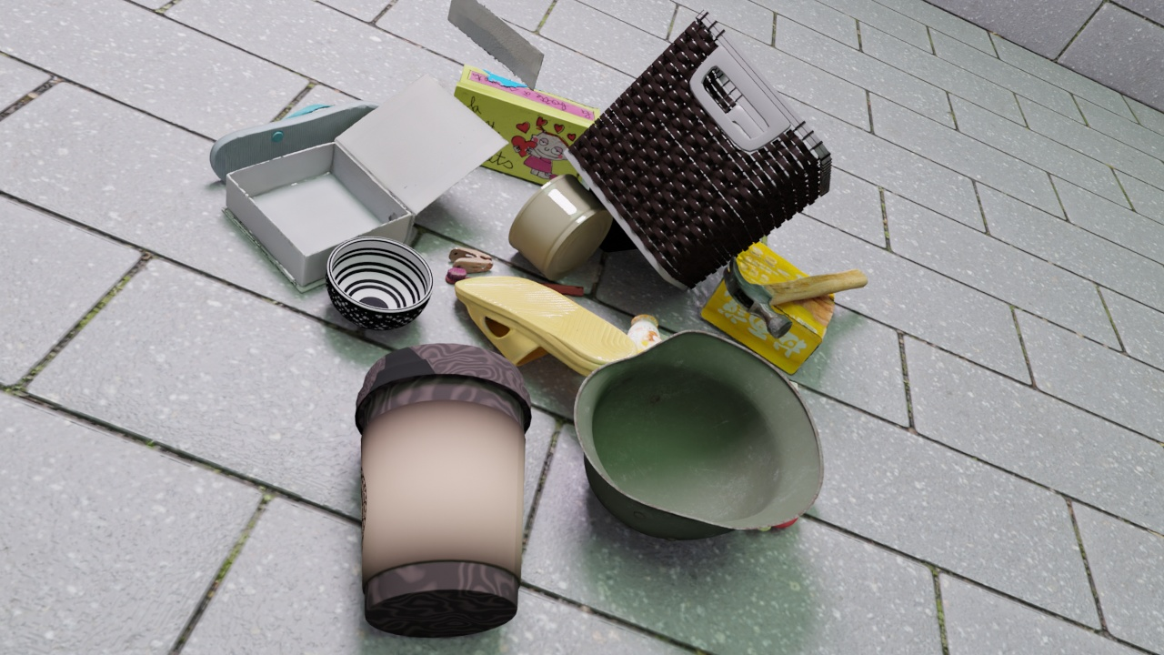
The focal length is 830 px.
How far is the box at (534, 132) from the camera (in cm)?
125.3
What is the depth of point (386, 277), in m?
0.93
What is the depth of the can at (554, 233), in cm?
112.0
